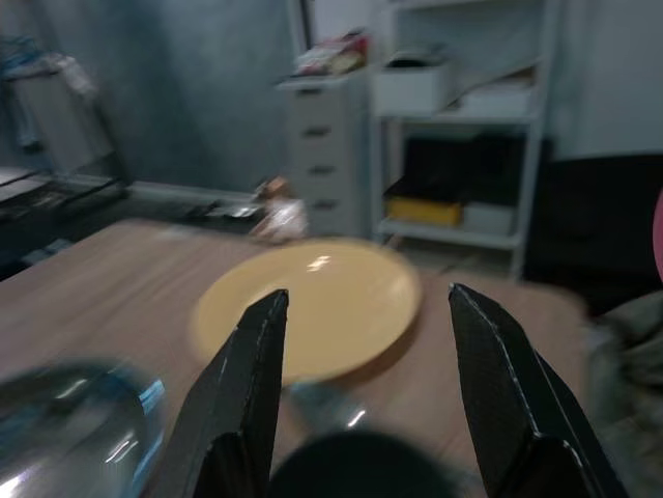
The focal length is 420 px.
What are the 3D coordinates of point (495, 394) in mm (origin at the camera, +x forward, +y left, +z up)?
(78, -30, -27)

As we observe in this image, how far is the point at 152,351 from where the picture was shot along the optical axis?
405 millimetres

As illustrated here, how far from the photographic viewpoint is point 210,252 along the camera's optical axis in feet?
1.833

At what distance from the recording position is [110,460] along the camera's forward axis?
0.279 metres

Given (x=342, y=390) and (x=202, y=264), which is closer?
(x=342, y=390)

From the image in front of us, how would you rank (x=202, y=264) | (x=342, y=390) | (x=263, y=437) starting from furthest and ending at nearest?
1. (x=202, y=264)
2. (x=342, y=390)
3. (x=263, y=437)

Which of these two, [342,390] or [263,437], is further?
[342,390]

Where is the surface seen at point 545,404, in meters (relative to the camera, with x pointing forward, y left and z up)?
(0.069, -0.034, -0.026)

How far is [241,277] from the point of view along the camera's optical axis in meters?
0.460

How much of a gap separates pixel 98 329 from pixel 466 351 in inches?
17.76

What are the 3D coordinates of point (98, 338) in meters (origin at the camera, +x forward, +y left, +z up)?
(0.433, 0.244, -0.093)

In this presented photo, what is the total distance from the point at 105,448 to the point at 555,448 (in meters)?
0.310

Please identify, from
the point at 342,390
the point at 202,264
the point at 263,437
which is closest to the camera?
the point at 263,437

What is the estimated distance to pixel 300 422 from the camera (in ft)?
0.979

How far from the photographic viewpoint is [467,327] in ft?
0.322

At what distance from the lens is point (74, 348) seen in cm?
42.5

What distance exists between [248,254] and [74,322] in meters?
0.206

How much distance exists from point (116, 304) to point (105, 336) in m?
0.055

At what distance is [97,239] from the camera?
2.098 ft

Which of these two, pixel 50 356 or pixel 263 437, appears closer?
pixel 263 437

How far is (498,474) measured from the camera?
76mm

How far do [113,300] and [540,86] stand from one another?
118.8cm

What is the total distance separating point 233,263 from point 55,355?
0.206m
